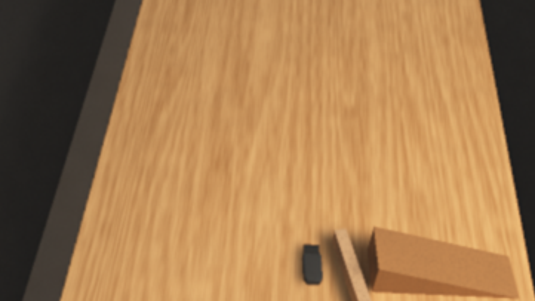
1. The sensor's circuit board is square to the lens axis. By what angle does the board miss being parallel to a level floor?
Approx. 45 deg
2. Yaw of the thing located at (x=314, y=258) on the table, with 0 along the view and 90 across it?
Approx. 6 deg
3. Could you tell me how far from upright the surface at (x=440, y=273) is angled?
Approx. 76 deg
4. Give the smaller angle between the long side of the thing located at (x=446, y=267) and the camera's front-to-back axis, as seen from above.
Approx. 85 deg
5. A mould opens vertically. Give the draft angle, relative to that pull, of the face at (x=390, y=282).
Approx. 0 deg
